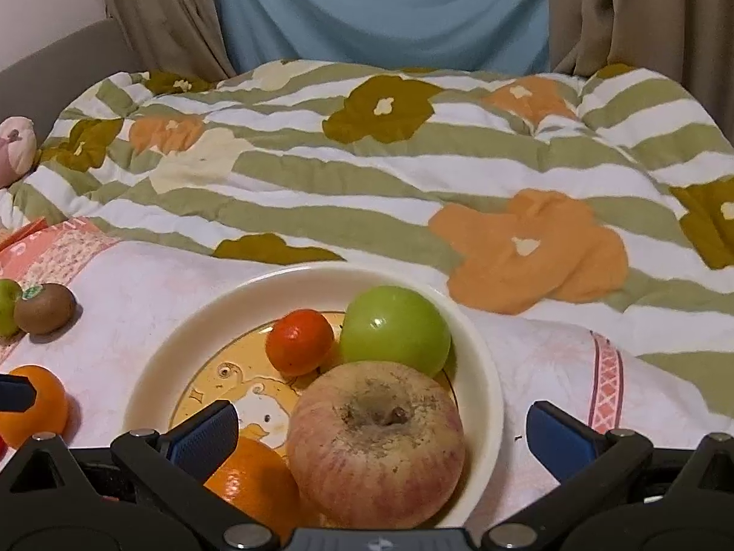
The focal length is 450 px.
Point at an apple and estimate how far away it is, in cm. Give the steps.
Pixel: (390, 322)
Opposite edges: (344, 319), (450, 337)
Apparent span = sqrt((450 - 344)**2 + (337 - 319)**2) = 108 px
True span ~ 5.3 cm
Distance from the camera = focal length * true span / apparent span = 450 * 5.3 / 108 = 22.1 cm
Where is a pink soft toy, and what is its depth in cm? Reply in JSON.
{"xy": [3, 158], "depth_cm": 80.8}
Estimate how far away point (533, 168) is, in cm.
66.5
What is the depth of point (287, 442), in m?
0.169
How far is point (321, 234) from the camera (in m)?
0.654
